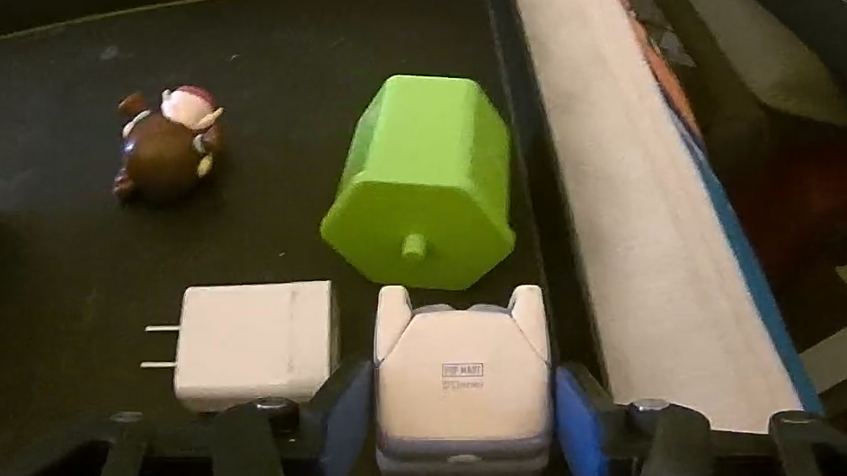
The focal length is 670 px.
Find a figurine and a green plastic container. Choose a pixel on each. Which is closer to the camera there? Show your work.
Figurine: at (167, 154), depth ≈ 21.5 cm
Green plastic container: at (422, 202), depth ≈ 18.2 cm
Compare the depths: 18.2 < 21.5
Closer: green plastic container
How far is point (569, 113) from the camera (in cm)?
24.4
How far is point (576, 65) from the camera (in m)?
0.259
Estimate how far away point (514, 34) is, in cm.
25.2
